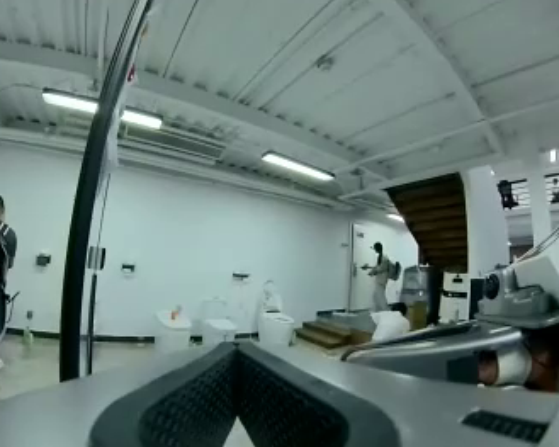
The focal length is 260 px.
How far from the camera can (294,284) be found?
440.1 centimetres

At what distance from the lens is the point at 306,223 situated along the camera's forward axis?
4664 mm

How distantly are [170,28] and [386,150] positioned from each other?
10.055 ft

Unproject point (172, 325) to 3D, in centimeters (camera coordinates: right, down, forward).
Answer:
(-118.7, 117.9, 263.2)

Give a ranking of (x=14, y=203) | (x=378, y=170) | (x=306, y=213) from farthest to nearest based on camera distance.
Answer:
(x=306, y=213) > (x=378, y=170) > (x=14, y=203)

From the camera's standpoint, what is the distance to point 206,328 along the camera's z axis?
312.4 centimetres

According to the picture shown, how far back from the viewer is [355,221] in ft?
17.232

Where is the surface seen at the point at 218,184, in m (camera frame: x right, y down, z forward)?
(-0.917, -0.598, 3.767)

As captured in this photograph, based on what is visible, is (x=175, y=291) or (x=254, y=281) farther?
(x=254, y=281)

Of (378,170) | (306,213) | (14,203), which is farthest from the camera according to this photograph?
(306,213)

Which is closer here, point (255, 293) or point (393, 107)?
point (393, 107)

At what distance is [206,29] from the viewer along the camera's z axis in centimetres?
158.4

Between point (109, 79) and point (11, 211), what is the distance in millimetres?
3635

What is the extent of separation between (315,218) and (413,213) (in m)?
1.801

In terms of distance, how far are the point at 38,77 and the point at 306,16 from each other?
257.5 cm

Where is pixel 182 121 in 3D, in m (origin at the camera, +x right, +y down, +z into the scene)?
(-1.136, -1.241, 2.798)

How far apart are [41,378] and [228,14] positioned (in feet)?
11.180

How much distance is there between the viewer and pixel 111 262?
280.9 cm

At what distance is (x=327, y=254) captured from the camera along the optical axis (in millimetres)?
4885

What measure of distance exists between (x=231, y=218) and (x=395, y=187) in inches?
116.67

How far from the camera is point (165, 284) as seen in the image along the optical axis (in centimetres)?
318.7

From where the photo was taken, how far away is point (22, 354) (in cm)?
170.3

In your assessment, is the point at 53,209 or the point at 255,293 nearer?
the point at 53,209
